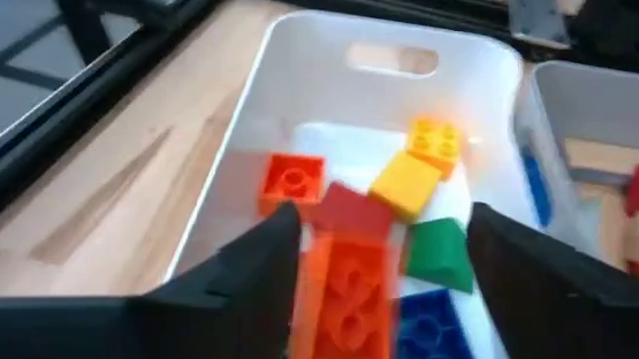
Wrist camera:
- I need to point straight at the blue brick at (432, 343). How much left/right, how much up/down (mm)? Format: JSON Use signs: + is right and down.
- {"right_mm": 24, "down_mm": 67}
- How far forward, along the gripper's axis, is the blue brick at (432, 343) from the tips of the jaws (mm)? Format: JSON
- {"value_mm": 19}
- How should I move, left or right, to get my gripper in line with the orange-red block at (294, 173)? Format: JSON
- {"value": "left"}
